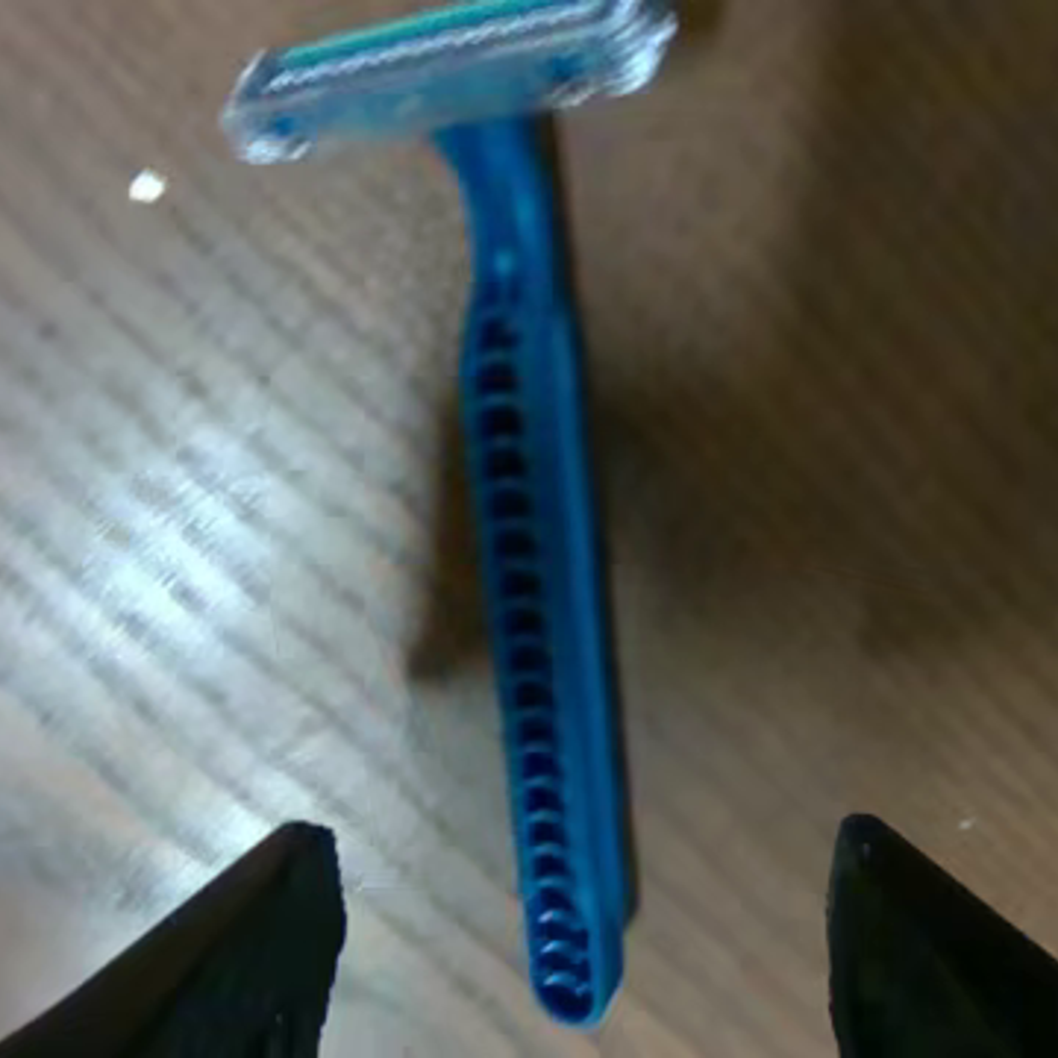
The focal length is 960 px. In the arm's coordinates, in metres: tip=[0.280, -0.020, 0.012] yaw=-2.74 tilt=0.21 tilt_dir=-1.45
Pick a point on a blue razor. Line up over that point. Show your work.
Blue razor: at (451, 74)
Where the gripper would land: (543, 773)
Error right in the image ≈ -0.009 m
Error up in the image ≈ 0.077 m
Image right, in the arm's axes = (cos(yaw), sin(yaw)) = (cos(-2.74), sin(-2.74)) = (-0.920, -0.391)
Image up, in the arm's axes = (-sin(yaw), cos(yaw)) = (0.391, -0.920)
Move = error right * image right + error up * image up = -0.009 * (-0.920, -0.391) + 0.077 * (0.391, -0.920) = (0.038, -0.067) m
Goal = tip + move = (0.280, -0.020) + (0.038, -0.067) = (0.318, -0.087) m
Distance to move = sqrt(0.038^2 + (-0.067)^2) = 0.077 m
Lined up already (within 0.02 m)? 0.077 >= 0.02, so no
